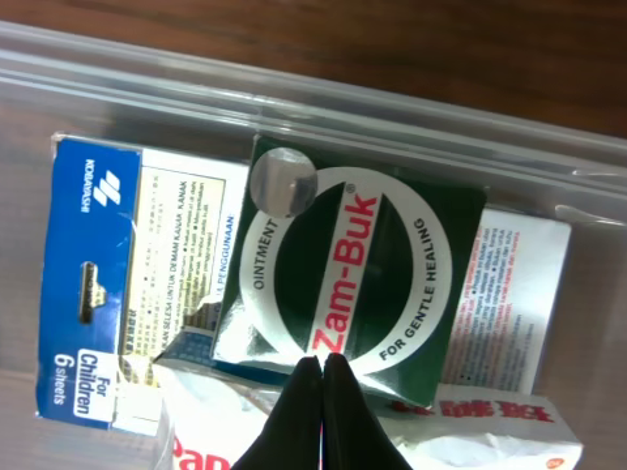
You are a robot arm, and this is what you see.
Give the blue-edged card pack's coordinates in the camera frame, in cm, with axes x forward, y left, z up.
[13.6, 5.6, 1.0]
